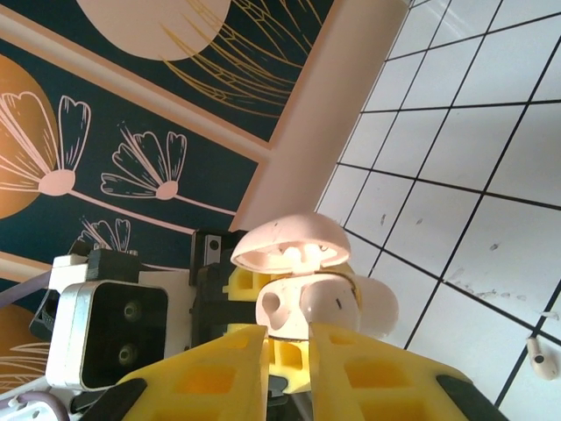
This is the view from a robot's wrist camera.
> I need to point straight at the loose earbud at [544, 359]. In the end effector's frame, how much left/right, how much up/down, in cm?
19.7 centimetres to the right, then 14.1 centimetres down
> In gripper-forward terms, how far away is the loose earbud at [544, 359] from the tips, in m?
approximately 0.116 metres
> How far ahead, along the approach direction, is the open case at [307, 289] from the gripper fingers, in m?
approximately 0.025 metres
